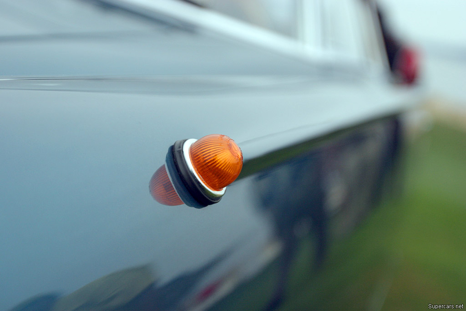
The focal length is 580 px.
Query: Measure the straight-line distance from the amber turn signal lens near <216, 160> to the black rubber gasket near <186, 179>. Report lengths in centimeters. Leave out the unit.
Result: 2.8
Query: Measure the straight-line distance from the spot at pixel <88, 108> to the spot at pixel <149, 199>. Report lengths in centimeters. Leave out the unit.
Result: 9.3
Query: Measure the straight-line distance from the spot at pixel <210, 258> to the spot at pixel <282, 219>. Report lengths in centimeters. Leave out the unit.
Result: 10.5
